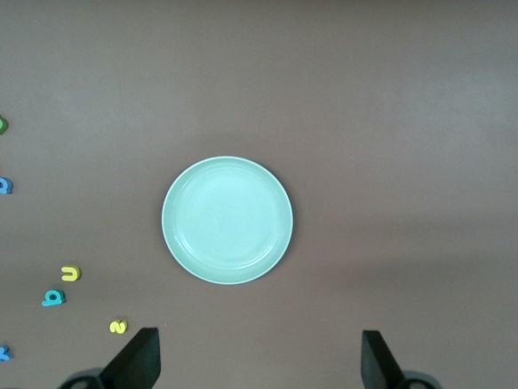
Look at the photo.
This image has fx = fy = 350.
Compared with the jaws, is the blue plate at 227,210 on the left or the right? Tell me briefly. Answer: To reach the blue plate at 227,210, the hand has to go left.
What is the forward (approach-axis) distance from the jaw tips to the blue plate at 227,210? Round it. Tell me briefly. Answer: To be level with the blue plate at 227,210, the gripper must still advance 38 cm.
